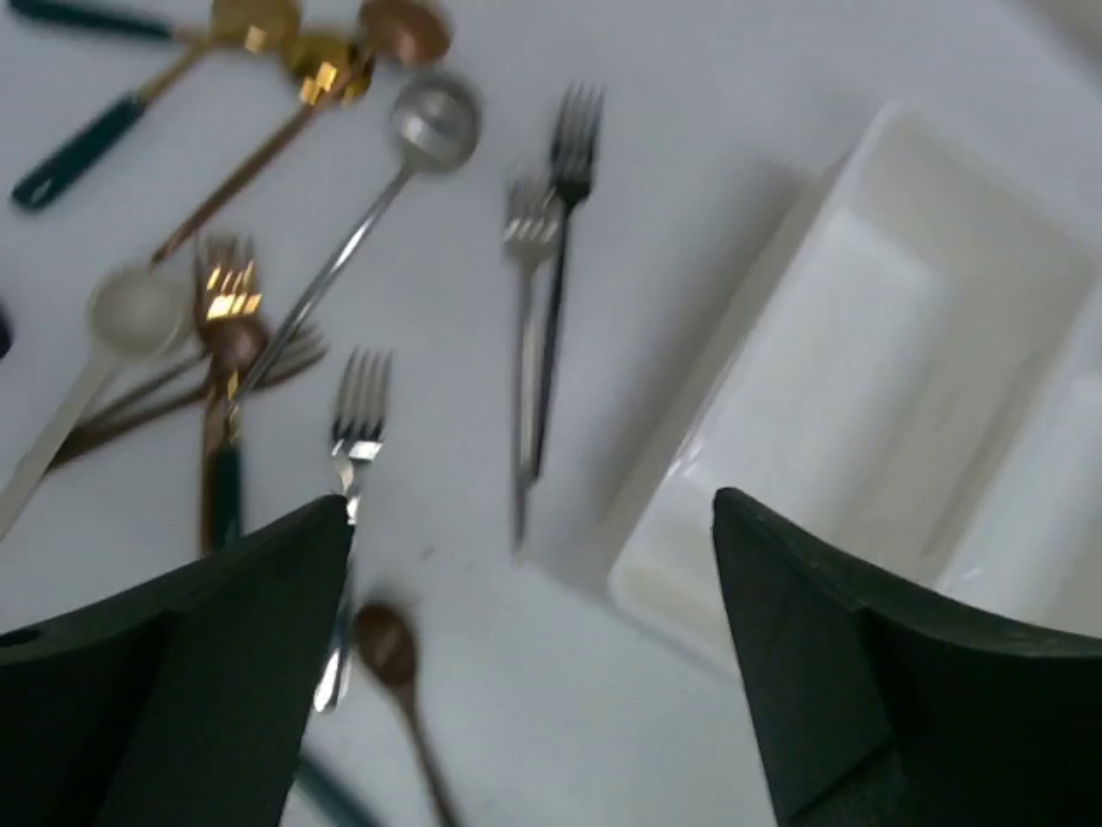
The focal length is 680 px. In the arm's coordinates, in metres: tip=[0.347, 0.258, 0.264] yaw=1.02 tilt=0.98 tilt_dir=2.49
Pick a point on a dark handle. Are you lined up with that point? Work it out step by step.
Dark handle: at (90, 145)
Spot straight below the gripper: (484, 495)
Error right in the picture ≈ -0.203 m
Error up in the picture ≈ 0.182 m
Picture right, in the arm's axes = (cos(yaw), sin(yaw)) = (cos(1.02), sin(1.02)) = (0.523, 0.852)
Picture up, in the arm's axes = (-sin(yaw), cos(yaw)) = (-0.852, 0.523)
Move = error right * picture right + error up * picture up = -0.203 * (0.523, 0.852) + 0.182 * (-0.852, 0.523) = (-0.261, -0.078) m
Goal = tip + move = (0.347, 0.258) + (-0.261, -0.078) = (0.086, 0.180) m
Length of the move = sqrt((-0.261)^2 + (-0.078)^2) = 0.272 m
Lined up (within 0.02 m)? 0.272 >= 0.02, so no
